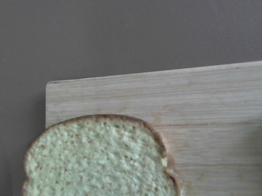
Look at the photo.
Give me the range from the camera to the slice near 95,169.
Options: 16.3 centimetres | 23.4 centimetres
16.3 centimetres

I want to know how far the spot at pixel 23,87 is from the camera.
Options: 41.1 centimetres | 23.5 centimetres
23.5 centimetres

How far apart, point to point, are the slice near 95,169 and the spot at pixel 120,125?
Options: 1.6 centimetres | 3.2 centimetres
3.2 centimetres

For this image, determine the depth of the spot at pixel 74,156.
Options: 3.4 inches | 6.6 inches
6.6 inches

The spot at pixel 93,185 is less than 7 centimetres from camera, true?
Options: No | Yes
No

